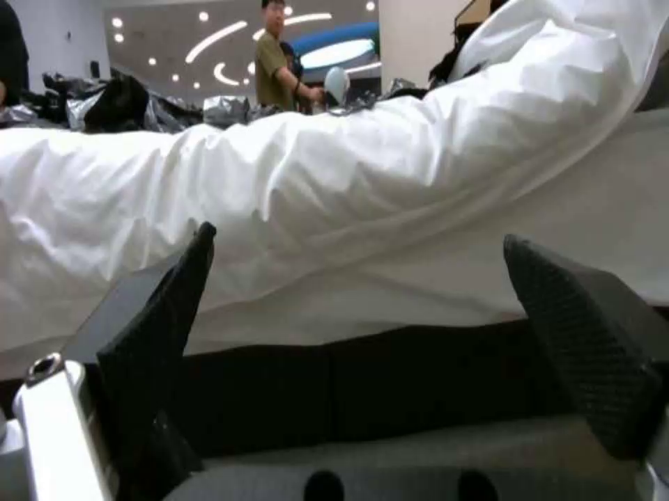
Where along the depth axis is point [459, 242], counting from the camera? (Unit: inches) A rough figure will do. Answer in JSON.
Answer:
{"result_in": 16}
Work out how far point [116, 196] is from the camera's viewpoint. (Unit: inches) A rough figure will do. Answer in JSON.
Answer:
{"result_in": 15}
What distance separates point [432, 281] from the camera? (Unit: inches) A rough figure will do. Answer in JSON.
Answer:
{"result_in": 17}
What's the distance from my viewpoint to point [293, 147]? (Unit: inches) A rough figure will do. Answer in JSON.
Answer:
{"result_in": 15}
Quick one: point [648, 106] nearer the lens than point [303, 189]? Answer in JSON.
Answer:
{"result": false}
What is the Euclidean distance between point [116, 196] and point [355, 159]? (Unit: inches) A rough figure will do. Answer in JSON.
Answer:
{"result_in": 11}
